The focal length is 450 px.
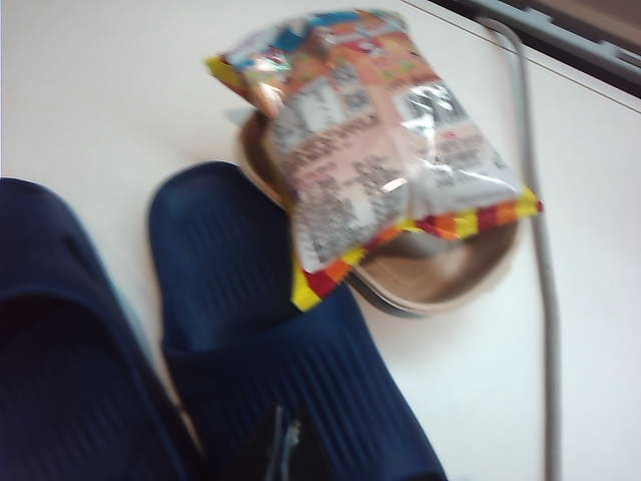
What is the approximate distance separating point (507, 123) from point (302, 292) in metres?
0.245

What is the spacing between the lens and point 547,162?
35.0 centimetres

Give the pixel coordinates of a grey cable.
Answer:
[541, 282]

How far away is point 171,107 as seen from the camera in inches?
14.67

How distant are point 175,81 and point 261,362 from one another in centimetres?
27.8

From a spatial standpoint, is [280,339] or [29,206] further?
[29,206]

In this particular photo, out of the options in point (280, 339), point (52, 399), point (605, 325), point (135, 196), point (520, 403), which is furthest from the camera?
point (135, 196)

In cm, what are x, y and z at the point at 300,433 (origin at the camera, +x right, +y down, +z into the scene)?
(-0.5, 3.7, 8.6)

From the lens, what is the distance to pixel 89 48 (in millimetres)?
404

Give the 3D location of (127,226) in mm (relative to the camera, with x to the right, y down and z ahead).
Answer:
(-140, -8, 323)

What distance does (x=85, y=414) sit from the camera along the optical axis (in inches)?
9.68

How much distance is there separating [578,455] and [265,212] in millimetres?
232

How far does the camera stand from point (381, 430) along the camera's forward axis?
0.698ft

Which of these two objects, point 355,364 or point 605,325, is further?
point 605,325

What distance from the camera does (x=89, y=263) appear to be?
282 mm

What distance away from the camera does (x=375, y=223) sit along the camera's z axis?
8.72 inches

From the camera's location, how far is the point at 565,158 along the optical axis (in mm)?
351

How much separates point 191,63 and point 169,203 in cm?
16.1
